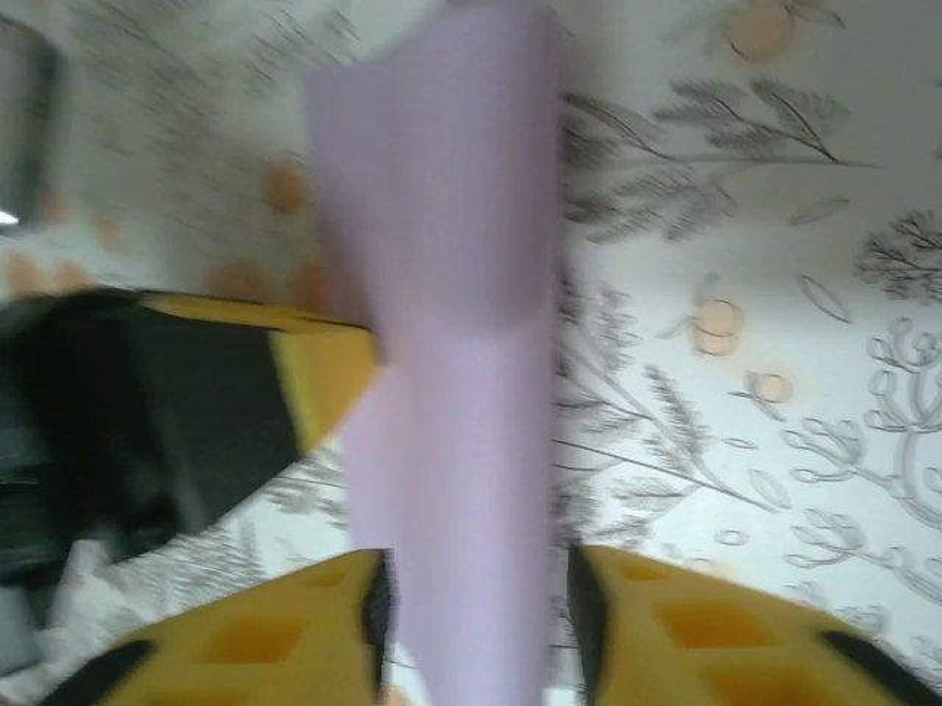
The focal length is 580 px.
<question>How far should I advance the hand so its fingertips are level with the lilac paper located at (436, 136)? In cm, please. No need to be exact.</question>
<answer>9 cm</answer>
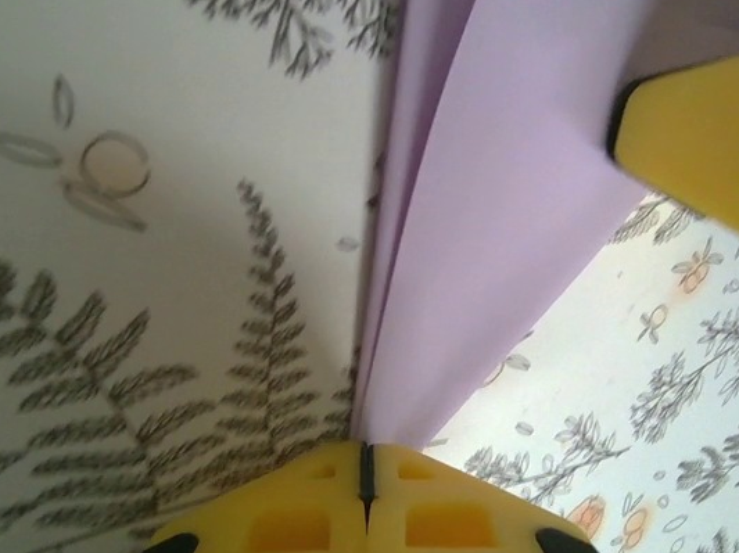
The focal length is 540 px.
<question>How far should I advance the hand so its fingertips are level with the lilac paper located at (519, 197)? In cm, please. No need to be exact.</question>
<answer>2 cm</answer>
